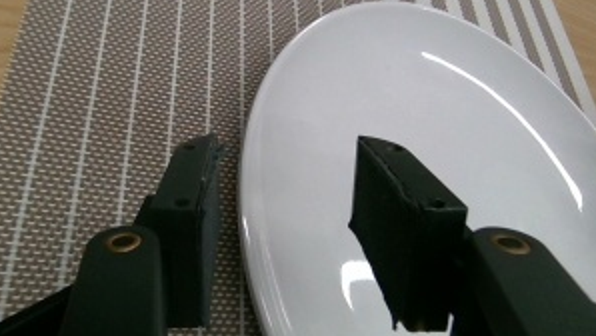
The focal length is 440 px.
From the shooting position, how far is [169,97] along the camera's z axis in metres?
0.14

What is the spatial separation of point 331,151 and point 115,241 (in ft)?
0.35

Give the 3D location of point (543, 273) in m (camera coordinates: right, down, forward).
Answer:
(0.033, 0.014, 0.064)

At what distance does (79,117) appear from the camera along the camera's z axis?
128mm

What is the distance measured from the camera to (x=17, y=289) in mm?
105

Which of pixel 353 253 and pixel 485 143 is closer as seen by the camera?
pixel 353 253

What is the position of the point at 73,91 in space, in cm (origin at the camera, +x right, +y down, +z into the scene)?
(-7.1, -2.4, 12.9)

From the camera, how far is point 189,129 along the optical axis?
14.4 cm

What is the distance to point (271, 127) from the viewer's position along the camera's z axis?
0.14 metres

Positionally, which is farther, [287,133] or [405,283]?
[287,133]

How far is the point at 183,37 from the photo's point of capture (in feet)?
0.51

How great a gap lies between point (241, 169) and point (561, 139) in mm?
183

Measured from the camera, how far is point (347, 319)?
5.02 inches

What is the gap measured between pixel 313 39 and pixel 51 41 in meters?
0.09

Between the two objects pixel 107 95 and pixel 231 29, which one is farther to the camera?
pixel 231 29

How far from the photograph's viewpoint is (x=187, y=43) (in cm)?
15.6

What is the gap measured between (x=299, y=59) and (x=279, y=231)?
6.4 centimetres

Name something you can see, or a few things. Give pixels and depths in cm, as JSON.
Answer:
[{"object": "striped placemat", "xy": [129, 49], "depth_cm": 14.4}, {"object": "plate", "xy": [449, 157], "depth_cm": 19.5}]
